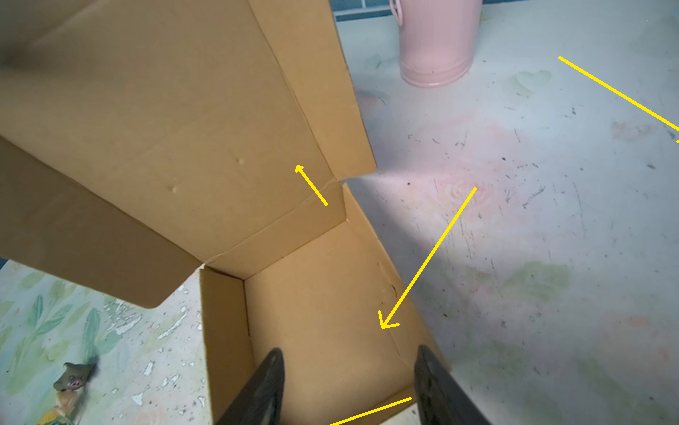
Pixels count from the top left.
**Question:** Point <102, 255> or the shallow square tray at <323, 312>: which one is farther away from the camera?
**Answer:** the shallow square tray at <323, 312>

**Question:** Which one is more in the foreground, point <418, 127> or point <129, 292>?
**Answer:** point <129, 292>

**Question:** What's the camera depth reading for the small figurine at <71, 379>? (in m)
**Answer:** 0.249 m

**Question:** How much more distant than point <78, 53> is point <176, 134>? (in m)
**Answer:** 0.034 m

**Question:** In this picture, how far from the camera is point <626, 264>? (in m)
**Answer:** 0.182 m

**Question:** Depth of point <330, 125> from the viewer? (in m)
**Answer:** 0.171 m

